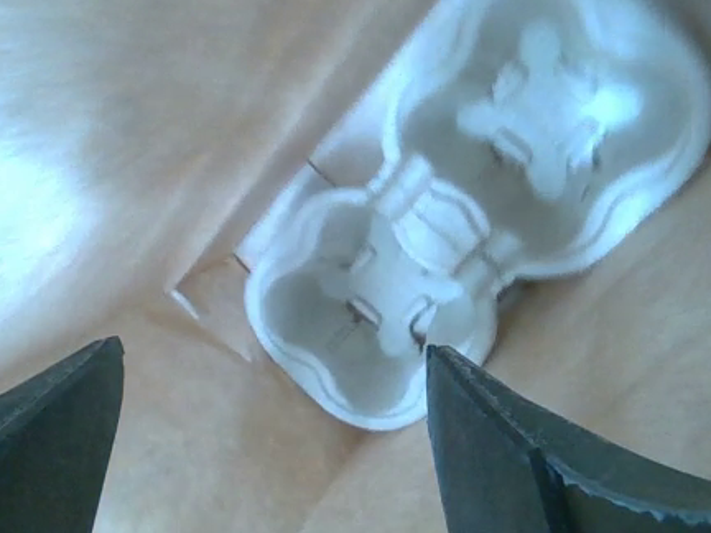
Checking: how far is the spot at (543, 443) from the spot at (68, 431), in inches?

3.1 inches.

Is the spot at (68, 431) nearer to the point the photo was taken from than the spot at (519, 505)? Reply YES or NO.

NO.

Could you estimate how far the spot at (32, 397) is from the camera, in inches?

4.0 inches.

